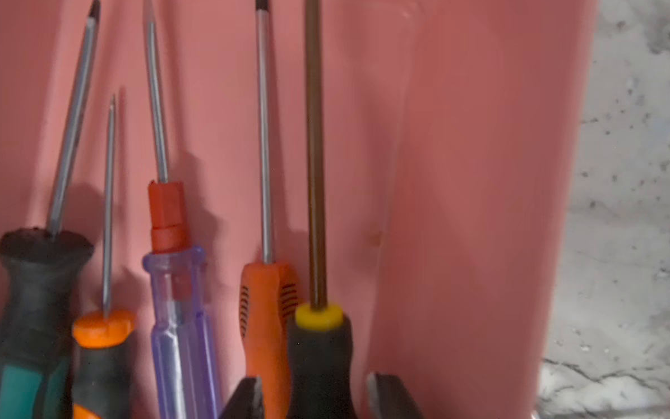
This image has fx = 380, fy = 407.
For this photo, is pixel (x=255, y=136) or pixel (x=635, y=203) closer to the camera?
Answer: pixel (x=255, y=136)
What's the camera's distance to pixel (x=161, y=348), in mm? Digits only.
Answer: 114
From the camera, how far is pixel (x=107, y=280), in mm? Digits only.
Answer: 130
